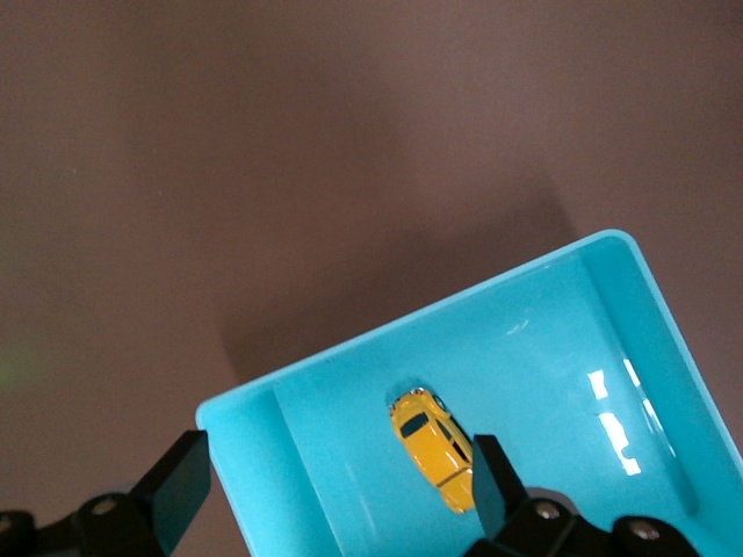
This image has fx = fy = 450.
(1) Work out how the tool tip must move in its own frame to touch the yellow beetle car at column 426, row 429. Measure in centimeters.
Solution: Move 5.4 cm to the right, 8.0 cm down and 18.1 cm forward.
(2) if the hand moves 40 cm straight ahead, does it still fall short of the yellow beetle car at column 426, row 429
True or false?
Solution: false
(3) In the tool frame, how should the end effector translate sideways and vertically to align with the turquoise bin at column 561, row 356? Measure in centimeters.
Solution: Aligning the claw with the turquoise bin at column 561, row 356 in the gripper frame takes 16.3 cm to the right and 2.4 cm down.
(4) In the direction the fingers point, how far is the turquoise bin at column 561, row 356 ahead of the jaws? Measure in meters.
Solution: Estimated 0.192 m.
